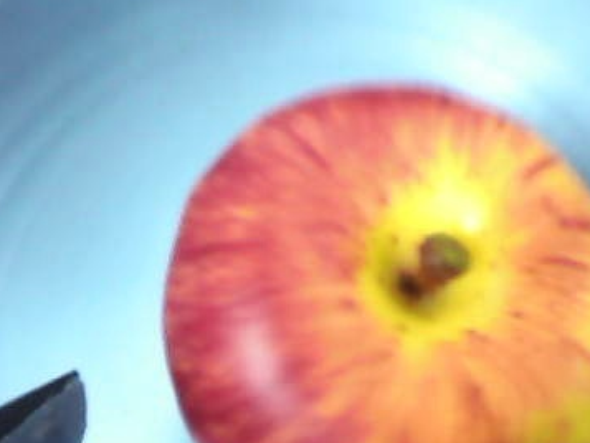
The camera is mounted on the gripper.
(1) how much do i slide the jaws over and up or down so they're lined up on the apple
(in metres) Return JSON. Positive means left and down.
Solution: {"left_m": 0.00, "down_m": -0.03}
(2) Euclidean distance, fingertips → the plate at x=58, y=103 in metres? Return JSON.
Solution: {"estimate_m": 0.10}
